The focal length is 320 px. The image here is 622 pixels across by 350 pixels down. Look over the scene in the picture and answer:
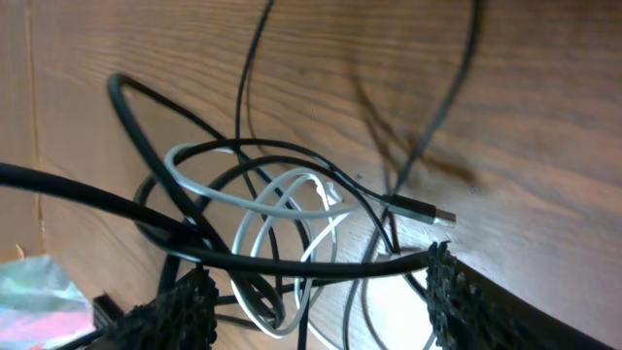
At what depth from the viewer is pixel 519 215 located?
19.2 cm

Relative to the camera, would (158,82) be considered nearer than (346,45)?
No

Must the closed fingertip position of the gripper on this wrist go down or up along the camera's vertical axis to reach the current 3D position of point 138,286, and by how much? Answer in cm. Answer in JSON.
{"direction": "down", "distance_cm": 14.9}

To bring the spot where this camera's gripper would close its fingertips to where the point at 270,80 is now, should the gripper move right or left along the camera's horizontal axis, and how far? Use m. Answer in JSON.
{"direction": "left", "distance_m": 0.035}

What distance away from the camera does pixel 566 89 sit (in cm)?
17.3

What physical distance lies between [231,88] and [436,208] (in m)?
0.231

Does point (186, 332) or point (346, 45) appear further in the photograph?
point (346, 45)

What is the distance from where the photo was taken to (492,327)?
63mm

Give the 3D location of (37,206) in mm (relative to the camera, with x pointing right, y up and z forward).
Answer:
(-681, -83, 785)

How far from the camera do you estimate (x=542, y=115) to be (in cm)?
18.0

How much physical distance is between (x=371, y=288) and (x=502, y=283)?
0.314 ft

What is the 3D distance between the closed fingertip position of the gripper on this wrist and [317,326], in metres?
0.231

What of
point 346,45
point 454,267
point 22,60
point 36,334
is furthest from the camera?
point 36,334

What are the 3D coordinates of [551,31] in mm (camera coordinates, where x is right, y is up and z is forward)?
(136, 79, 174)

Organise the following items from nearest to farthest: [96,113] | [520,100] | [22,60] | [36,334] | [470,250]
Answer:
[520,100]
[470,250]
[96,113]
[22,60]
[36,334]

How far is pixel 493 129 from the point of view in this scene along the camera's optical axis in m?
0.195

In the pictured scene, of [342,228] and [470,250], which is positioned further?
[342,228]

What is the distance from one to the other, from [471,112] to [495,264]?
10.0 centimetres

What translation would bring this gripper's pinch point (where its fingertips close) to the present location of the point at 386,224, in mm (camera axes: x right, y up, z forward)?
(61, -4, 150)

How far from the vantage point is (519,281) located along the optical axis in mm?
196

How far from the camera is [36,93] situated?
705 millimetres

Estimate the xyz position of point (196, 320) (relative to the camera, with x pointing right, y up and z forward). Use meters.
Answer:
(-0.032, -0.042, 0.089)

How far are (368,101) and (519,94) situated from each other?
97 millimetres

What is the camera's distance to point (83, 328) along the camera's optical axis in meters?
0.958

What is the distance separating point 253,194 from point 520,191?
0.230 m

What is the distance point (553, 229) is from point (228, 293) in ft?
1.054

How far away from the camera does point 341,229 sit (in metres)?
0.270
